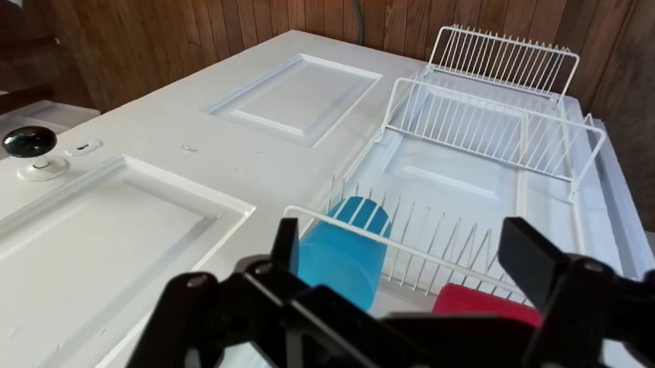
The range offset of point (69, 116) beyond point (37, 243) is 132.9 cm.
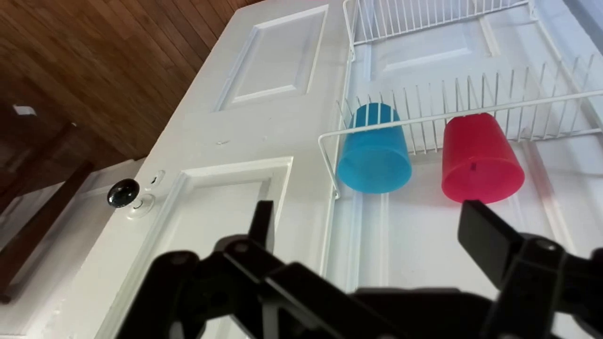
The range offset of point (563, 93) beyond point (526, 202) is 9.1 cm.
